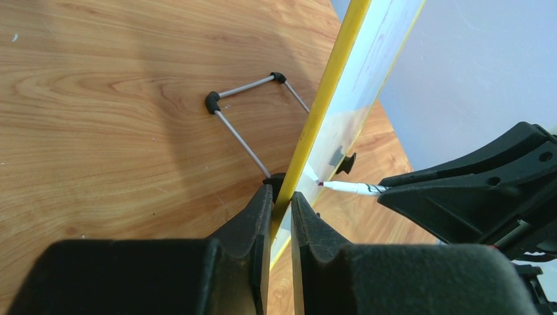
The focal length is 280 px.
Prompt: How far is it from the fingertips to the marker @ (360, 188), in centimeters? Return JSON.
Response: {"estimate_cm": 11.0}

